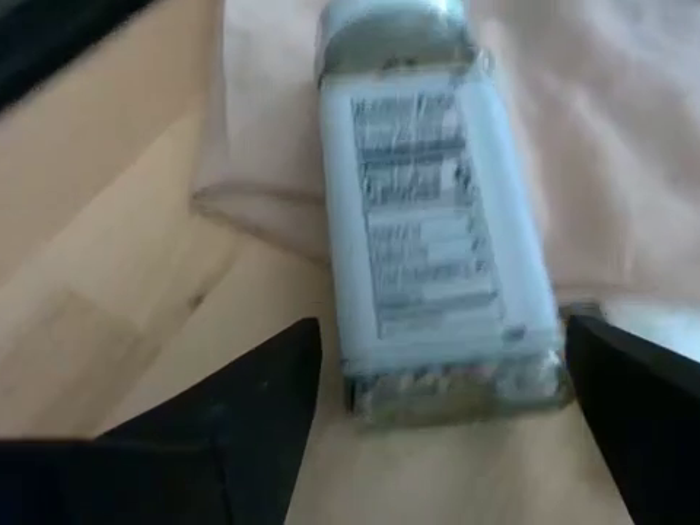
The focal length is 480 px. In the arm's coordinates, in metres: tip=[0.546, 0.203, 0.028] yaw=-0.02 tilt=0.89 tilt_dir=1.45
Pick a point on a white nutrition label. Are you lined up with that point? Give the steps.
White nutrition label: pixel (435, 277)
Spot straight below the gripper: (440, 343)
Offset right in the image ≈ -0.006 m
Offset up in the image ≈ 0.003 m
Image right, in the arm's axes = (cos(yaw), sin(yaw)) = (cos(-0.02), sin(-0.02)) = (1.000, -0.020)
Image up, in the arm's axes = (-sin(yaw), cos(yaw)) = (0.020, 1.000)
Move = offset right × image right + offset up × image up = -0.006 × (1.000, -0.020) + 0.003 × (0.020, 1.000) = (-0.006, 0.003) m
Goal = tip + move = (0.546, 0.203) + (-0.006, 0.003) = (0.540, 0.206) m
Length of the move = √((-0.006)² + 0.003²) = 0.007 m
Lined up (within 0.02 m)? 0.007 < 0.02, so yes
